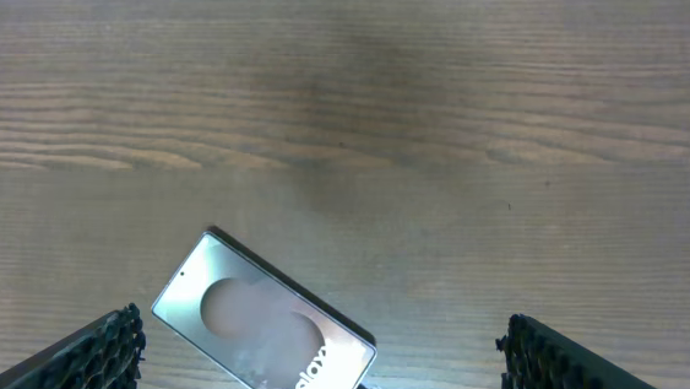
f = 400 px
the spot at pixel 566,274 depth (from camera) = 32 centimeters.
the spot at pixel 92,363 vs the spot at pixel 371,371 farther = The spot at pixel 371,371.
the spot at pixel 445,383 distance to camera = 30 centimeters.
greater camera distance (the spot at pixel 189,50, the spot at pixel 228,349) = The spot at pixel 189,50.
